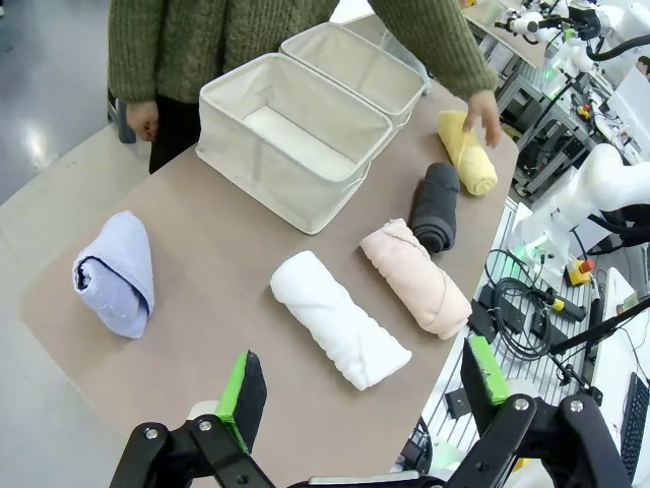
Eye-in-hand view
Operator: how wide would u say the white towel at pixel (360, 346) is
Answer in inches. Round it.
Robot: approx. 3in
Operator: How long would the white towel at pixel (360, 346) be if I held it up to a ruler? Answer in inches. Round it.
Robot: approx. 8in
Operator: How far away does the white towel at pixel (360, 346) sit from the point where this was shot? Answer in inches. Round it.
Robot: approx. 19in
